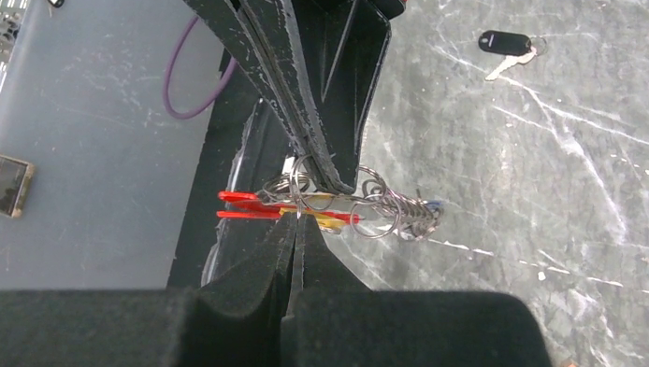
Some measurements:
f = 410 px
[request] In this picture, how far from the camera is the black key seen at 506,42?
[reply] 0.405m
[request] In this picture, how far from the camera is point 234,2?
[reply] 0.145m
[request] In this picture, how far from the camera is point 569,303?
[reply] 0.361m
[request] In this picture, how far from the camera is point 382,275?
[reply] 0.408m
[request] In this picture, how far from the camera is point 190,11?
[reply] 0.517m
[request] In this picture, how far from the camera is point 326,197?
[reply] 0.173m
